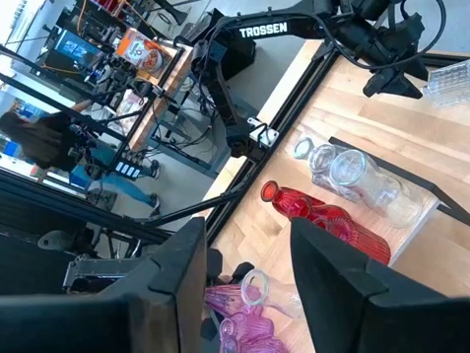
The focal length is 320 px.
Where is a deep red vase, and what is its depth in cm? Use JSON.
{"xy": [296, 203], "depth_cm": 45.5}
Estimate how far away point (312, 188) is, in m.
0.79
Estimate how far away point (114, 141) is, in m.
2.39
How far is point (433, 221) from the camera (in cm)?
55.7
